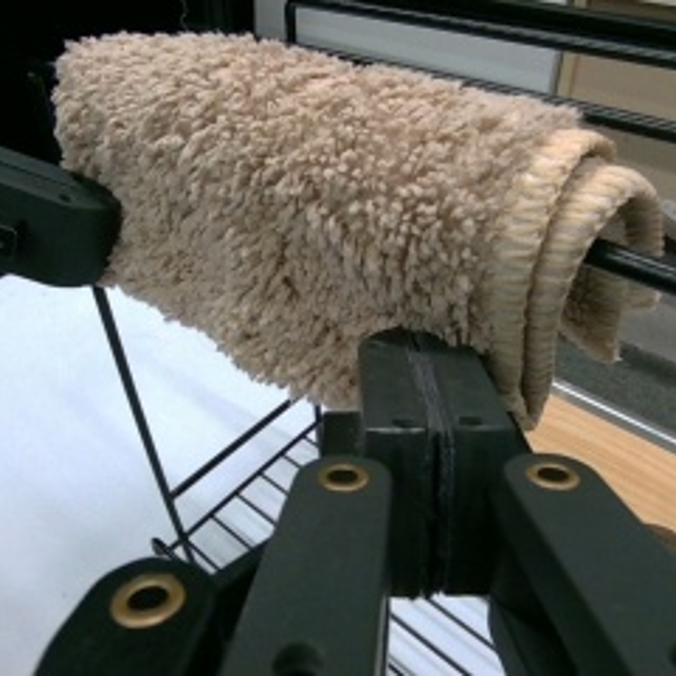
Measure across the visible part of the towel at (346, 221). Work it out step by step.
Physical size ≈ 7.3 cm
Endpoints: (307, 399), (381, 66)
Size in the image = √((381 - 307)² + (399 - 66)²) = 341 px
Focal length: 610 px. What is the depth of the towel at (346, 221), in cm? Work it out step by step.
Distance from the camera = focal length · physical size / size in the image = 610 · 7.3 / 341 = 13.1 cm
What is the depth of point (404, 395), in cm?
8.5
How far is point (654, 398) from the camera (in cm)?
126.8
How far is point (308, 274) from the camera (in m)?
0.129
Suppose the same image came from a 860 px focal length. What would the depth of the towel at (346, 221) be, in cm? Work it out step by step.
Distance from the camera = focal length · physical size / size in the image = 860 · 7.3 / 341 = 18.4 cm
